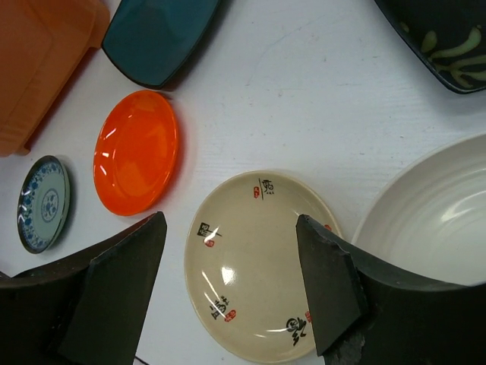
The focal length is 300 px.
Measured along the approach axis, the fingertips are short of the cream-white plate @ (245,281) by 18 millimeters.
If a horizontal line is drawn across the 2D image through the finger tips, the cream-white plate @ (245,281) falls below it.
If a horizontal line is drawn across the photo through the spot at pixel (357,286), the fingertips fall above it.
